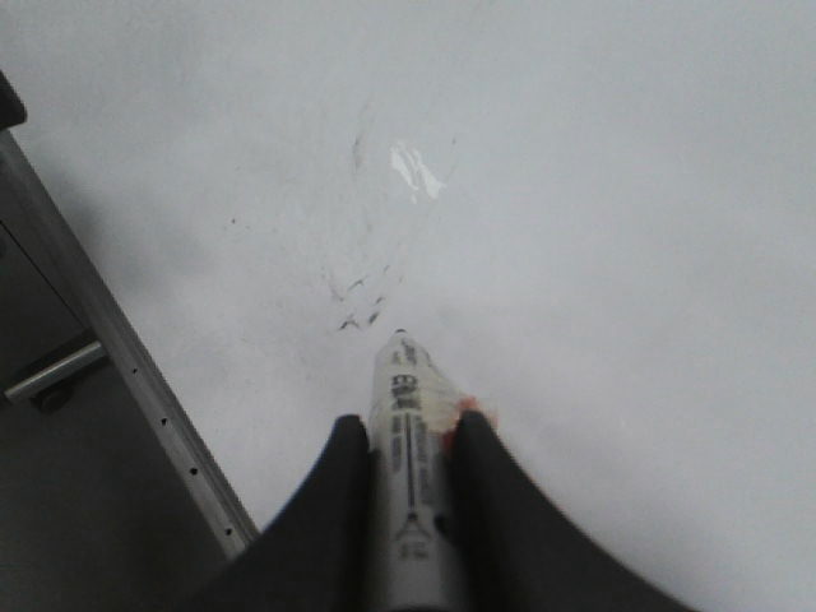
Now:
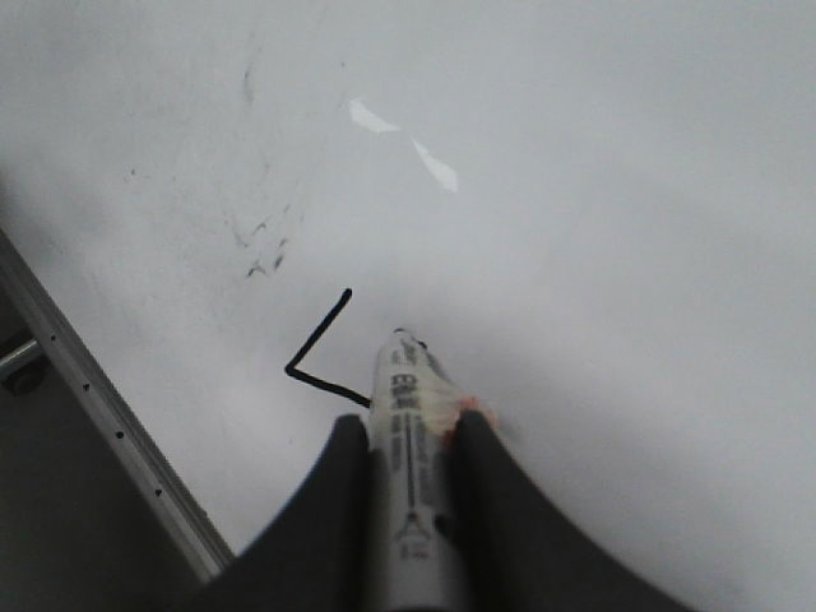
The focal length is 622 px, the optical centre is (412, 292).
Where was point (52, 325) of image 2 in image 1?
[135, 359]
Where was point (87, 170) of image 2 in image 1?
[187, 215]
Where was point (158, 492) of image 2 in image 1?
[228, 532]
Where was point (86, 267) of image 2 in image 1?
[176, 305]
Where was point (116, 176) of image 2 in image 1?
[216, 224]
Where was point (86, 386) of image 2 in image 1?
[163, 421]
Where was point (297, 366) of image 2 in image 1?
hidden
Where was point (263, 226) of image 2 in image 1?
[360, 283]
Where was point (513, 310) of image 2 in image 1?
[611, 385]
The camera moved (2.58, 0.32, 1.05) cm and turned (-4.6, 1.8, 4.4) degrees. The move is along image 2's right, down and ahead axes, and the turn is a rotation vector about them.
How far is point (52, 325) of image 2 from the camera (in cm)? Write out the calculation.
Same point in image 1: (135, 359)
Lens distortion: small
Corrected for the turn = (135, 359) rotated by (4.6, -1.8, -4.4) degrees = (117, 331)
Disparity in x = 117 - 52 = 65 px
Pixels from centre = 117 - 412 = -295 px
Depth = (focal length * move right - pixels from centre * move ahead) / disparity = (622 * 2.58 - (-295) * 1.05) / 65 = (1604.76 - (-309.75)) / 65 = 1914.51 / 65 = 29.5 cm
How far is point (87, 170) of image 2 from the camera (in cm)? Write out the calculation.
Same point in image 1: (187, 215)
Lens distortion: small
Corrected for the turn = (187, 215) rotated by (4.6, -1.8, -4.4) degrees = (154, 181)
Disparity in x = 154 - 87 = 67 px
Pixels from centre = 154 - 412 = -258 px
Depth = (focal length * move right - pixels from centre * move ahead) / disparity = (622 * 2.58 - (-258) * 1.05) / 67 = (1604.76 - (-270.9)) / 67 = 1875.66 / 67 = 28.0 cm
